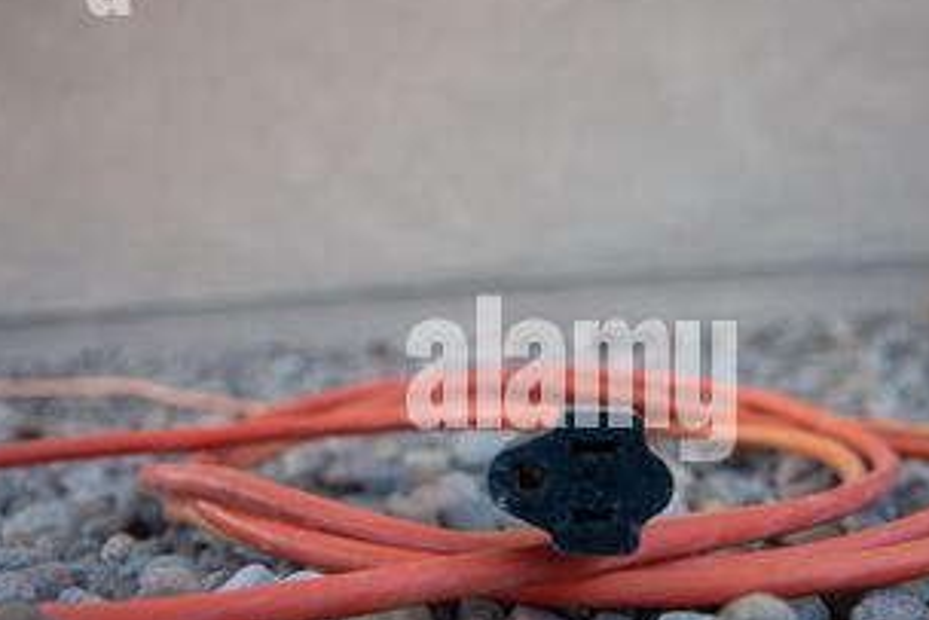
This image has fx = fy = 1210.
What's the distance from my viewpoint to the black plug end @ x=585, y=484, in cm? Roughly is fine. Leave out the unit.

22

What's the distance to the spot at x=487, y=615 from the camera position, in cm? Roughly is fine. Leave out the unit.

26

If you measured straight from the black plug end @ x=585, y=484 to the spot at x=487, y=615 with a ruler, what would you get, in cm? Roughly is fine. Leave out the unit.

6

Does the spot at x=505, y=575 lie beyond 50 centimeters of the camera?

Nope.

